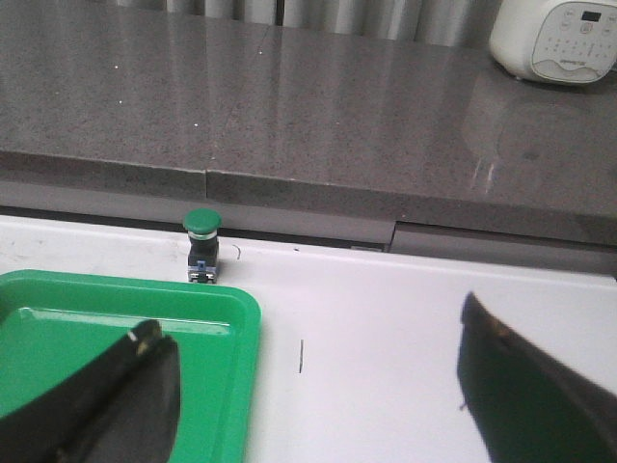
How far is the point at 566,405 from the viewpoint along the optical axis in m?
0.074

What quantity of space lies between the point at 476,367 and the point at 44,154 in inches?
21.19

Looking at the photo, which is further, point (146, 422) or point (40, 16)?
point (40, 16)

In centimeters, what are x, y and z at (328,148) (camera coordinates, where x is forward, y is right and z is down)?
(60.0, 2.9, -9.1)

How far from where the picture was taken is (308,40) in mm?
976

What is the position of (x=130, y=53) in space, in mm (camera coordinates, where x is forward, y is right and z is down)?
(807, -295, -281)

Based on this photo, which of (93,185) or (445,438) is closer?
(445,438)

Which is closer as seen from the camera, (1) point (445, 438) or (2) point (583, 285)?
(1) point (445, 438)

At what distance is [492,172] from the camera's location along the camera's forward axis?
0.591 m

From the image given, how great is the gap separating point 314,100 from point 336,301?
342 millimetres

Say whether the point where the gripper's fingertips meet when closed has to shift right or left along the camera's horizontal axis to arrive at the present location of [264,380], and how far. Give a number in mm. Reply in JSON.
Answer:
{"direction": "left", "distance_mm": 40}

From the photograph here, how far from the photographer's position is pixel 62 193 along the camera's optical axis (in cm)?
56.1

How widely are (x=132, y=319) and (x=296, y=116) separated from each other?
1.163ft

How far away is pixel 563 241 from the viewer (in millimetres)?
574

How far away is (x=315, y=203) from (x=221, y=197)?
4.28 inches

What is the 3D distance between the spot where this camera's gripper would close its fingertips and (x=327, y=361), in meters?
0.348

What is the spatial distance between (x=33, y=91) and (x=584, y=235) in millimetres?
724

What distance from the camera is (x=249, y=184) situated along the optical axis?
1.748ft

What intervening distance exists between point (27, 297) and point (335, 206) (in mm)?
325

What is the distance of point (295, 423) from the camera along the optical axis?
0.396 m

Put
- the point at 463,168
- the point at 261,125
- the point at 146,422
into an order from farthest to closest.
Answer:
the point at 261,125 > the point at 463,168 > the point at 146,422

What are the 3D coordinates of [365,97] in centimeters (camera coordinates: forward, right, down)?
(75.2, 9.5, -19.3)

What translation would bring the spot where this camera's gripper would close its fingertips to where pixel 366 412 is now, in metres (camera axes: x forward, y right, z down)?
(0.294, 0.050, 0.133)

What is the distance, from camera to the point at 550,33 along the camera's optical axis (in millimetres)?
794

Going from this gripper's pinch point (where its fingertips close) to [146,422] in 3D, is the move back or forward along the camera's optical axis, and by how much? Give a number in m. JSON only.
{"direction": "back", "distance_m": 0.018}

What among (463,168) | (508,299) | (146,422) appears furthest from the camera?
(463,168)

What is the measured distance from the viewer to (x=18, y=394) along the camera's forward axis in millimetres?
388
